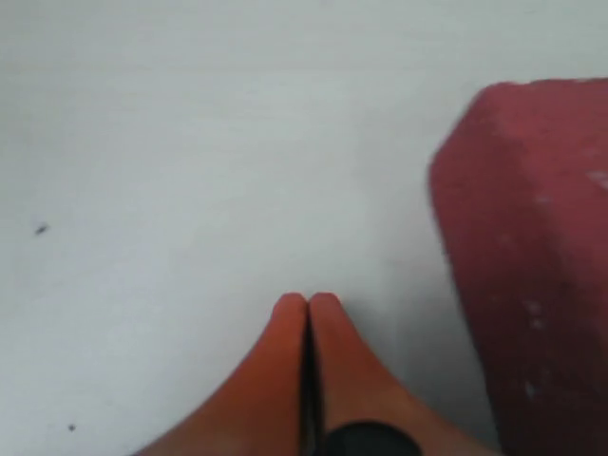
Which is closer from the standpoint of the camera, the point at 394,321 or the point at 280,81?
the point at 394,321

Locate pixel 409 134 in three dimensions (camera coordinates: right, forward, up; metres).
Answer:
(0.038, 0.163, 0.025)

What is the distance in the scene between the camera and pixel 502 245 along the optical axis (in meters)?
0.111

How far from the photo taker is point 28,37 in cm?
15.7

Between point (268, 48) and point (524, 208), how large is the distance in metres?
0.107

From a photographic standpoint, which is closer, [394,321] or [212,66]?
[394,321]

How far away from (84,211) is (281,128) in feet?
0.216

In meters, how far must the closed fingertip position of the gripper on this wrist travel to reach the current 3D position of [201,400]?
0.033

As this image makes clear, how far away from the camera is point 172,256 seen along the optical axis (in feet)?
0.444

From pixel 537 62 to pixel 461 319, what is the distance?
110 millimetres

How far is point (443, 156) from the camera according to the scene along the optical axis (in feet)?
0.456

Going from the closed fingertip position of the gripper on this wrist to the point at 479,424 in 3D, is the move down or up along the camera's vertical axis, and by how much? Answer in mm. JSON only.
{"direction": "down", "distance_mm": 27}

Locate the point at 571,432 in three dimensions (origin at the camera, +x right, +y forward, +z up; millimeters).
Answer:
(54, 94, -45)

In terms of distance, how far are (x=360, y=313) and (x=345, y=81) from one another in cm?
8.3

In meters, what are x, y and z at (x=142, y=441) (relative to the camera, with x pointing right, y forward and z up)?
(-0.040, 0.117, -0.058)

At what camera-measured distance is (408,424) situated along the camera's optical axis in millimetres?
64

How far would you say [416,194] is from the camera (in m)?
0.154

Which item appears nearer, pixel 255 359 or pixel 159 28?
pixel 255 359

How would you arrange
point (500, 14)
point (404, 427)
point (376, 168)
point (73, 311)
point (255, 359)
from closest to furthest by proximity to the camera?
point (404, 427), point (255, 359), point (73, 311), point (376, 168), point (500, 14)

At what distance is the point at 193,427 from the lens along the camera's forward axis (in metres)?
0.064

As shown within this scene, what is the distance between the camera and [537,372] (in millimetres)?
104

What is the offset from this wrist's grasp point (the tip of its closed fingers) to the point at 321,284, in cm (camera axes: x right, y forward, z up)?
(0.4, 1.8, 0.9)

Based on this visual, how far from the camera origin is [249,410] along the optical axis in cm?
6.9

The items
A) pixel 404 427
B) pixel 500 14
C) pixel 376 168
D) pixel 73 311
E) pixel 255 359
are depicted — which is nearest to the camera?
pixel 404 427

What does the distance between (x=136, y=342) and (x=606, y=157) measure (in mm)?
121

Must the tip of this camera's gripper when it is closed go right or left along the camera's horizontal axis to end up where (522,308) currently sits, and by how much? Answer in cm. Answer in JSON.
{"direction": "right", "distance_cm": 4.8}
